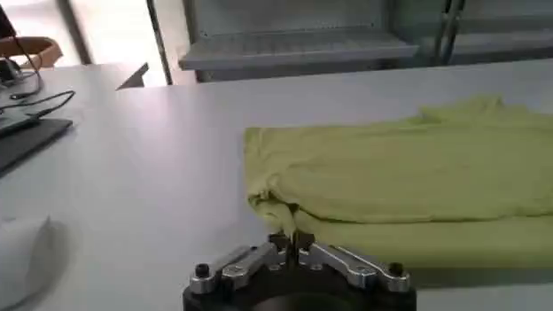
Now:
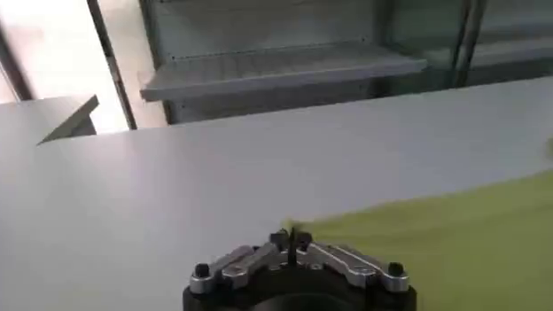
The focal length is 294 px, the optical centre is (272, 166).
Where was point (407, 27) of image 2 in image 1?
[408, 15]
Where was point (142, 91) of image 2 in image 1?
[179, 62]
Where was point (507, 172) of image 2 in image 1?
[387, 118]
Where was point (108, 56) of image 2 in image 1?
[156, 30]
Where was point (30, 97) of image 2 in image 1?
[90, 62]
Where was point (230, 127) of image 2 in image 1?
[236, 86]
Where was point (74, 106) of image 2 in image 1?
[134, 69]
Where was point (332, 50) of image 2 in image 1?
[342, 33]
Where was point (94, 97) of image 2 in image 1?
[145, 63]
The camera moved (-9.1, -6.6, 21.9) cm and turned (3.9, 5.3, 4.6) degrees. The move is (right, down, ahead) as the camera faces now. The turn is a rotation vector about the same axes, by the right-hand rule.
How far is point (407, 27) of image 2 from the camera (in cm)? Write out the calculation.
In image 1: (408, 15)
Lens distortion: small
Corrected for the turn = (408, 15) rotated by (-3.9, -5.3, -4.6) degrees = (362, 36)
Parallax in x = 362 - 407 = -45 px
Pixels from centre = 362 - 272 = 90 px
Depth = (focal length * move right - pixels from centre * move ahead) / parallax = (294 * (-9.1) - 90 * 21.9) / (-45) = (-2675.4 - 1971) / (-45) = -4646.4 / (-45) = 103.3 cm
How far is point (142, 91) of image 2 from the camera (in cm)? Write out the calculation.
In image 1: (179, 62)
Lens distortion: small
Corrected for the turn = (179, 62) rotated by (-3.9, -5.3, -4.6) degrees = (143, 90)
Parallax in x = 143 - 142 = 1 px, too small to triangulate
Estimated depth: about 85.9 cm
